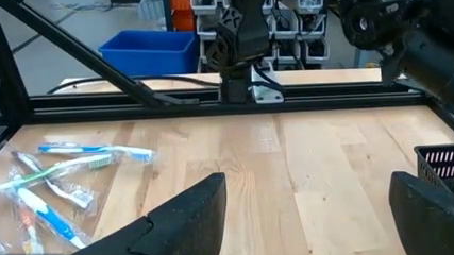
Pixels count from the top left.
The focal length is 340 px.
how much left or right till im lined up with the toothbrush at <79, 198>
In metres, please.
0.255 left

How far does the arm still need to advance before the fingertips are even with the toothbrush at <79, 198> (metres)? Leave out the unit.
0.272

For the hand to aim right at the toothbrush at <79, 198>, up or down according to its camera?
down

